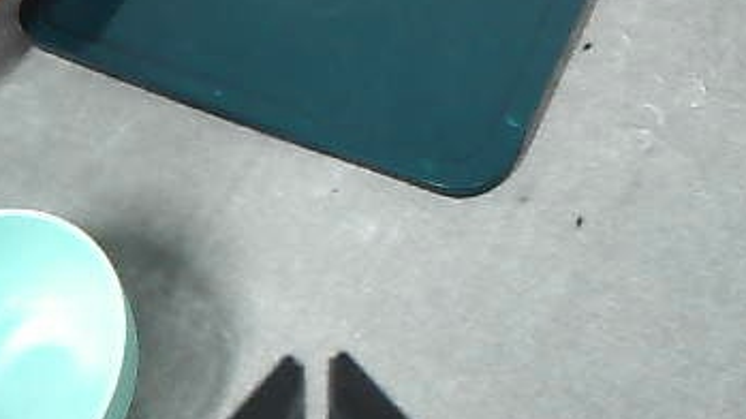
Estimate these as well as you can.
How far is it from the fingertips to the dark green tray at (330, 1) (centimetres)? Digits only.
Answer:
36
